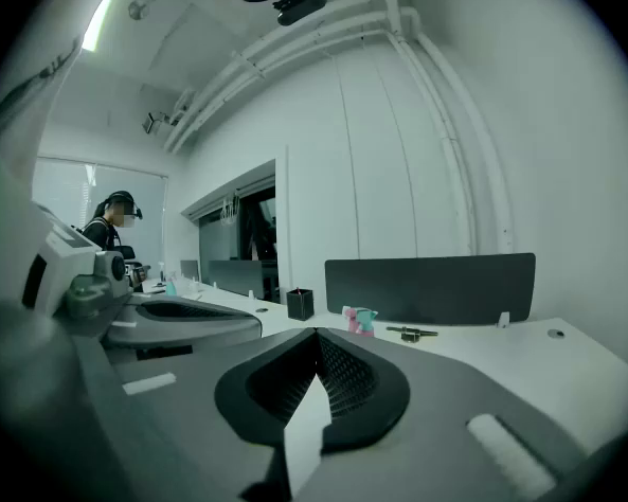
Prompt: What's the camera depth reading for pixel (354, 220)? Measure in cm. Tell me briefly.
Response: 85.5 cm from the camera.

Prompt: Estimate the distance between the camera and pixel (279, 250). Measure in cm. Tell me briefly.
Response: 107.3 cm, roughly.

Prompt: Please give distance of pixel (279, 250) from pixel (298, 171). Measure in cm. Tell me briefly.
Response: Close to 56.4 cm.

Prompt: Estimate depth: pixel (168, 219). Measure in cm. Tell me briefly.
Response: Somewhere near 192.7 cm.

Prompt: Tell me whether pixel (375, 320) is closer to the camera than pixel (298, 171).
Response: Yes.

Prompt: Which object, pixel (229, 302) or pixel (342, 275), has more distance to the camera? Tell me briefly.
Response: Probably pixel (229, 302).

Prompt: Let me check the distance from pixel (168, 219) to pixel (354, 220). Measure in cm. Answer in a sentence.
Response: It's about 268.7 cm.

